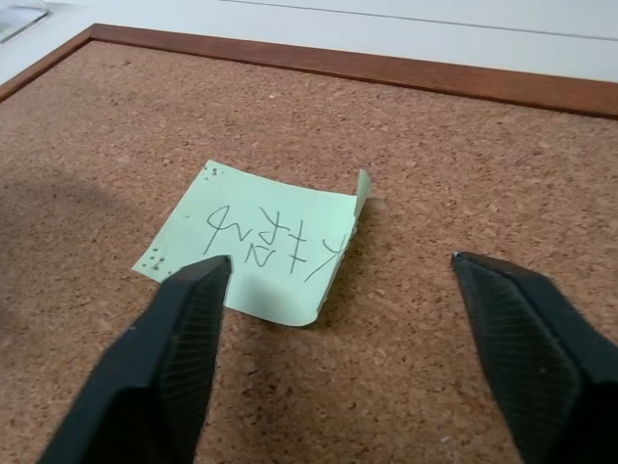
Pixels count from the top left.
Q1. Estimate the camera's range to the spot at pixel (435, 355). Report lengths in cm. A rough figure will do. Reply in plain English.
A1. Looking through the camera, the spot at pixel (435, 355) is about 9 centimetres away.

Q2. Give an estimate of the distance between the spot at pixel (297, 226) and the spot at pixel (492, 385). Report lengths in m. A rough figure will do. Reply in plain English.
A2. Measured point to point, the spot at pixel (297, 226) and the spot at pixel (492, 385) are 0.07 metres apart.

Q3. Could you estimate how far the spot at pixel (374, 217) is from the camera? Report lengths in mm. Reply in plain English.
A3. The z-distance from the camera to the spot at pixel (374, 217) is 122 millimetres.

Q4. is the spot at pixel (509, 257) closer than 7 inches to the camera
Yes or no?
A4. Yes.

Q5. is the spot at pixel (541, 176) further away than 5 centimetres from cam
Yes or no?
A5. Yes.

